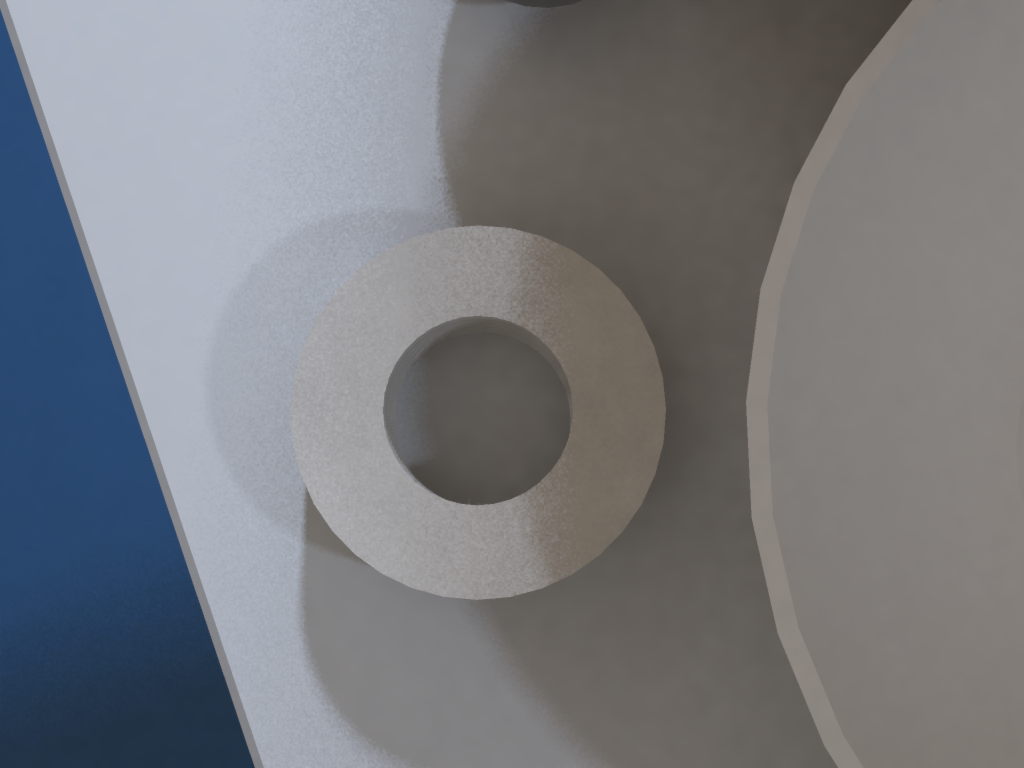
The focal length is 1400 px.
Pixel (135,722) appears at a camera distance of one thousand one hundred fifty-one millimetres.
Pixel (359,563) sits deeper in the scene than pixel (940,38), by thirty-nine millimetres.
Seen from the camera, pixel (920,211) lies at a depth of two hundred thirty-four millimetres.
